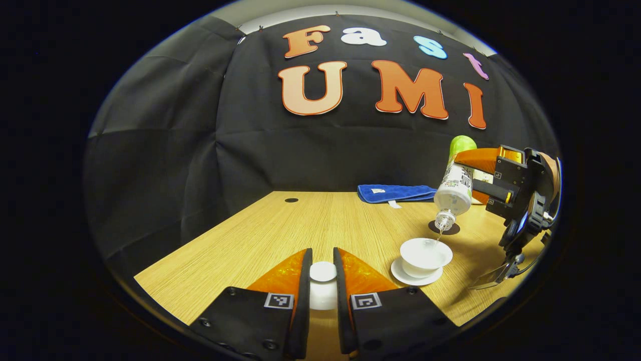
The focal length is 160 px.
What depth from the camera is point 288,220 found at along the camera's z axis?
43.5 centimetres

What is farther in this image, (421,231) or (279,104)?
(279,104)

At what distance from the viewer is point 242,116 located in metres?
0.597

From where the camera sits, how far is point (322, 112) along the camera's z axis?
0.578 meters

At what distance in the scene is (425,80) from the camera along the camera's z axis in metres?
0.434

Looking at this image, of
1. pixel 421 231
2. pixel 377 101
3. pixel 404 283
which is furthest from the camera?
pixel 377 101

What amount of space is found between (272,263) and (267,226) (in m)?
0.162

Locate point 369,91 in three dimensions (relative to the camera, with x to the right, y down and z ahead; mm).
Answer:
(194, -415, 516)

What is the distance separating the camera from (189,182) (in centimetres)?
46.1

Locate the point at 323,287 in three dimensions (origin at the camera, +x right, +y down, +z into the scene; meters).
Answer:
(0.002, 0.082, 0.090)

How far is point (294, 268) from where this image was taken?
0.108 meters

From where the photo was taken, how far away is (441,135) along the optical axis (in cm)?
51.2

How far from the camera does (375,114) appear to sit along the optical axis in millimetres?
548

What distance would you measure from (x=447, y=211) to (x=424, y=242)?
0.227 ft

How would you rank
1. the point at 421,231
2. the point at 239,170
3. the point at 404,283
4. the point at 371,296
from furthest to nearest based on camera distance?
the point at 239,170 → the point at 421,231 → the point at 404,283 → the point at 371,296

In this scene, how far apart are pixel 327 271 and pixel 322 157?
57.6cm

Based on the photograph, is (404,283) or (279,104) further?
(279,104)

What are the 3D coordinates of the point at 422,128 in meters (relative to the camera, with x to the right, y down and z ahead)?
(0.423, -0.259, 0.529)

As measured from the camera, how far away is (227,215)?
2.249 feet

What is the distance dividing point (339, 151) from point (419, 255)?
1.716 ft

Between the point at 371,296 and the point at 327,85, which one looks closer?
the point at 371,296

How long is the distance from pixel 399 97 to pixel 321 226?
24.23 inches

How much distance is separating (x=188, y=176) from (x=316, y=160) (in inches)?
20.97
